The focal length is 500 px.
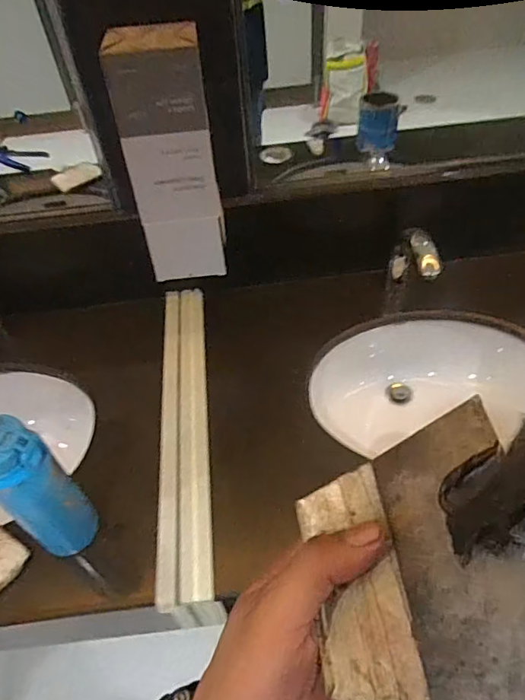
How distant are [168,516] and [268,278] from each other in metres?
0.52

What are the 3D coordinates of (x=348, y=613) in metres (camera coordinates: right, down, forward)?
(0.036, 0.110, 0.209)

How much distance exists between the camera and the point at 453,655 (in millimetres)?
180

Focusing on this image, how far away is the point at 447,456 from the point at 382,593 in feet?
0.20

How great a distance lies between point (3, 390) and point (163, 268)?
47.4cm

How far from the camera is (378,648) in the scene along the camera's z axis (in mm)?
195

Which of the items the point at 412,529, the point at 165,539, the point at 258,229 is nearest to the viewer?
the point at 412,529

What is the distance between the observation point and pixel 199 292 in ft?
3.36

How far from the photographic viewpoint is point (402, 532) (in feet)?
0.69

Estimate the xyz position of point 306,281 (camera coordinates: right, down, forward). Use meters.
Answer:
(0.092, -0.145, 1.047)

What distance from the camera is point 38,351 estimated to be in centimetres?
105.9

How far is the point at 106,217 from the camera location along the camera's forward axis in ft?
3.43

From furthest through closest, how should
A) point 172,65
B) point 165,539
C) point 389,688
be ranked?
point 165,539 → point 172,65 → point 389,688

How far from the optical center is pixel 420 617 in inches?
7.57

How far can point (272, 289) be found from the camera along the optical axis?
1038mm

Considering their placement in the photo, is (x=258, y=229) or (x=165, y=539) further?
(x=258, y=229)

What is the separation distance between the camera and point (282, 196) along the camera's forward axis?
100.1cm

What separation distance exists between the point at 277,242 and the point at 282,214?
0.186 feet

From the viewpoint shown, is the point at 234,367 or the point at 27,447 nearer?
the point at 27,447

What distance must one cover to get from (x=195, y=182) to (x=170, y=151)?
5.8cm

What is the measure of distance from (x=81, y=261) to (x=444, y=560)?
1.01m

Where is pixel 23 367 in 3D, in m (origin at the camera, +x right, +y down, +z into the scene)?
(-0.504, 0.038, 1.050)

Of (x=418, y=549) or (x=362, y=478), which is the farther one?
(x=362, y=478)
